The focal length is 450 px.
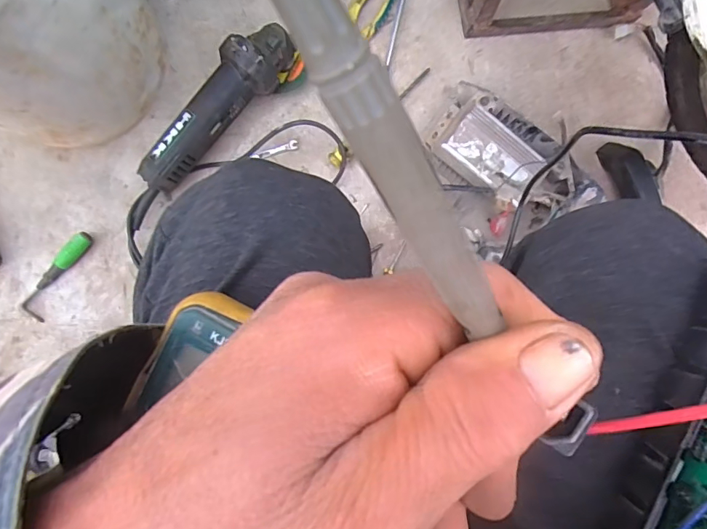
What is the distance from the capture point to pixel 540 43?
694 millimetres

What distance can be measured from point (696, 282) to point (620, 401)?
2.74 inches

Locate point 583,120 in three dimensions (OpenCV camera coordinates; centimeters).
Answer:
(35.1, -21.9, 69.3)

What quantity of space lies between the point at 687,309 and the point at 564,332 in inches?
6.63

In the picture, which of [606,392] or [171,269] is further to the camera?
[171,269]

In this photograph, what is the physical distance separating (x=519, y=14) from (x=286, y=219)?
26.04 inches

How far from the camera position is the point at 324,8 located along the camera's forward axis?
5.6 cm

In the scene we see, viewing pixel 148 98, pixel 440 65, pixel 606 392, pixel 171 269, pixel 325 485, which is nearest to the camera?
pixel 325 485

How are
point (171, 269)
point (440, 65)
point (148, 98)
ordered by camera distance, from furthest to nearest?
1. point (440, 65)
2. point (148, 98)
3. point (171, 269)

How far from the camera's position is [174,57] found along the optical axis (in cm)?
64.0

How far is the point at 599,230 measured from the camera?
245 mm

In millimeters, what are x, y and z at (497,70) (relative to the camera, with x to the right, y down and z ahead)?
(218, -293, 686)

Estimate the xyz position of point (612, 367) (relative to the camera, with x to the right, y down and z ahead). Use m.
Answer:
(0.130, 0.052, 0.227)

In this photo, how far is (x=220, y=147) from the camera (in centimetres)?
63.2

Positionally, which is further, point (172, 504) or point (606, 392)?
point (606, 392)

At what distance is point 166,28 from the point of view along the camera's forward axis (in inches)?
24.92

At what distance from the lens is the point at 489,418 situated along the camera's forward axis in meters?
0.092

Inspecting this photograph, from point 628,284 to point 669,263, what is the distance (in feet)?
0.076

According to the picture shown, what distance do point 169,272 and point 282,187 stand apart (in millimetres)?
79

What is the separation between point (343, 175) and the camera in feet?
2.125

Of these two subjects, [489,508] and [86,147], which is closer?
[489,508]

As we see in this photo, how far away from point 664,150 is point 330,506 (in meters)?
0.798

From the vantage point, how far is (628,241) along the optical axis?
0.236 m
